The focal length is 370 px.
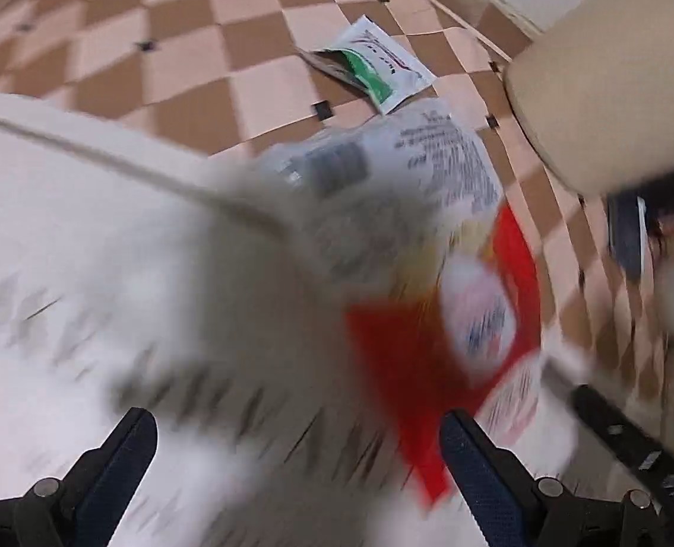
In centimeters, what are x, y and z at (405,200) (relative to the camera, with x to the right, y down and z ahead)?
(3.9, -4.2, 20.3)

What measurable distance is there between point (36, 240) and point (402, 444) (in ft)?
0.698

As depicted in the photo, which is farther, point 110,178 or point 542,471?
point 542,471

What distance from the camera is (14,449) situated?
10.3 cm

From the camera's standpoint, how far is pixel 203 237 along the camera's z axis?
16.1 cm

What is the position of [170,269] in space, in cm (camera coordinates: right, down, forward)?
(-7.5, -0.3, 15.2)

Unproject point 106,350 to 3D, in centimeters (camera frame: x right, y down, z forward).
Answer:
(-10.1, 3.2, 13.3)

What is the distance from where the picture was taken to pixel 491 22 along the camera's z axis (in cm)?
27.3

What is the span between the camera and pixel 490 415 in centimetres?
18.9

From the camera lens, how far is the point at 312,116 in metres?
0.198

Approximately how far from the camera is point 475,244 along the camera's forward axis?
0.214 metres

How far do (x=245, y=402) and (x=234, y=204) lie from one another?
0.094 metres

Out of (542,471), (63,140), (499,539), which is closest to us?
(499,539)

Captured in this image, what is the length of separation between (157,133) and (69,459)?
0.169 metres

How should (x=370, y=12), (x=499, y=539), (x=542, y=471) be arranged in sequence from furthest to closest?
1. (x=370, y=12)
2. (x=542, y=471)
3. (x=499, y=539)

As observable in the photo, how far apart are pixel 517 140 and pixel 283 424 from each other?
0.276 m

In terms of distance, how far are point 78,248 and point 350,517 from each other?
7.40 inches

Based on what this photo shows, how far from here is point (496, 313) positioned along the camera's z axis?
20.6 centimetres

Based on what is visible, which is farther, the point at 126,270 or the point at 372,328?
the point at 372,328

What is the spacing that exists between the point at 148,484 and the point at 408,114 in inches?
10.19

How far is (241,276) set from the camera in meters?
0.162

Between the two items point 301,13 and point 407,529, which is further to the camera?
point 301,13

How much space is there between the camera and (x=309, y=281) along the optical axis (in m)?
0.173
